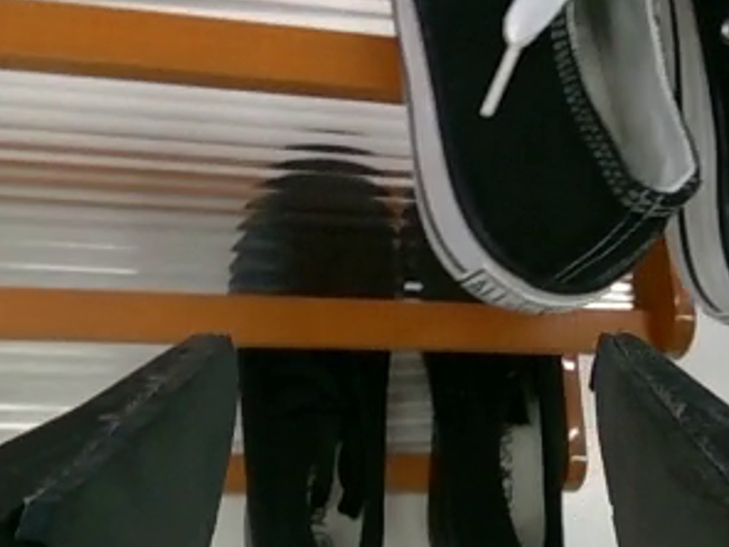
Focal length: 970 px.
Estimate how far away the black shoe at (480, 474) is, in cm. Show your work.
Real span ≈ 6.9 cm
Endpoints: (430, 476), (565, 472)
Span in pixels = √((565 - 430)² + (476 - 472)²) = 135 px
Depth = focal length · real span / span in pixels = 970 · 6.9 / 135 = 49.6 cm
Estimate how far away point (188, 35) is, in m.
0.28
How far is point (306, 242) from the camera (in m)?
0.56
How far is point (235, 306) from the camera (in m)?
0.40
